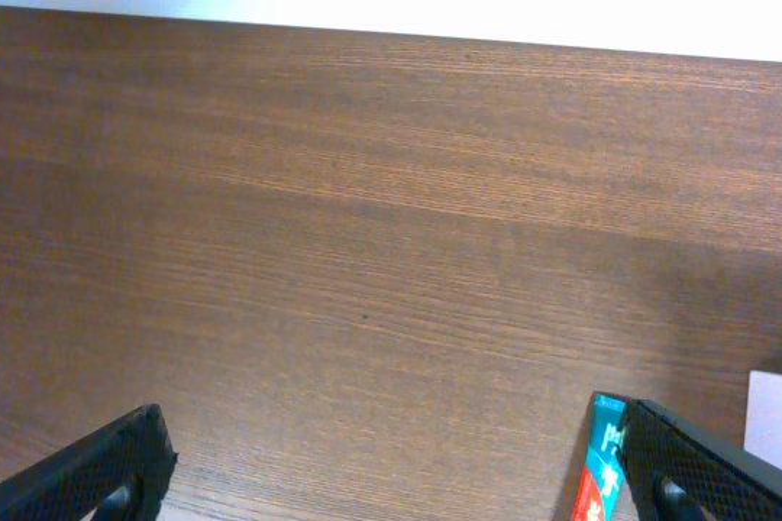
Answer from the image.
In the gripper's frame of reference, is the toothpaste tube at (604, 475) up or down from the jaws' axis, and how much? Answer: down by 0.202 metres
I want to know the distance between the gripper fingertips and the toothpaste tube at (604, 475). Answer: 0.290 metres
